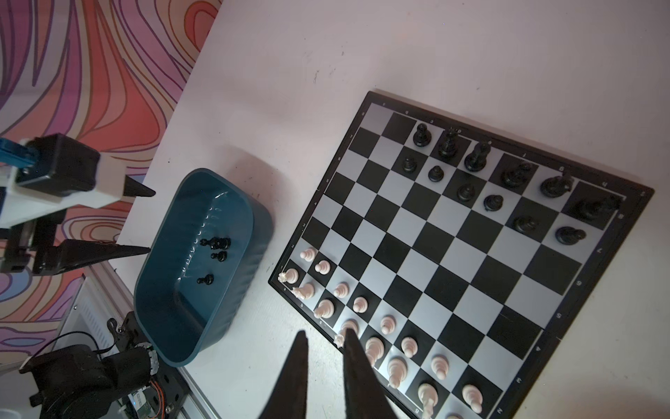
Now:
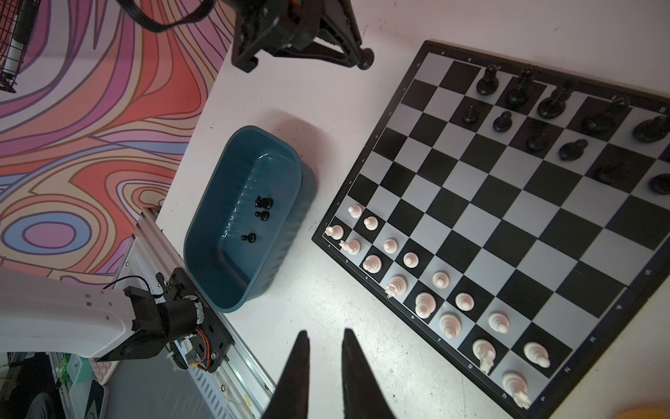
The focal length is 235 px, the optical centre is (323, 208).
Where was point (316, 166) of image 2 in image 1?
[272, 206]
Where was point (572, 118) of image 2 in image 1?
[492, 172]
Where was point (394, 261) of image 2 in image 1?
[345, 305]
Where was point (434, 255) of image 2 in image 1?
[382, 299]
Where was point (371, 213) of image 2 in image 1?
[323, 257]
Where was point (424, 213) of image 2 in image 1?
[372, 257]
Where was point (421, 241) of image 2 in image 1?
[369, 285]
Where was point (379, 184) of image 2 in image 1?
[330, 228]
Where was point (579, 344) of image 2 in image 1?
[508, 385]
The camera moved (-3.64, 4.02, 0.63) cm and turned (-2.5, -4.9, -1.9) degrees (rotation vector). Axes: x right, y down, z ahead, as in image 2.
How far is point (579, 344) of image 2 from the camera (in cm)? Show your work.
Same point in image 1: (508, 385)
Lens distortion: small, but non-square pixels can throw off triangulation
Depth by eye ≈ 20.0 cm
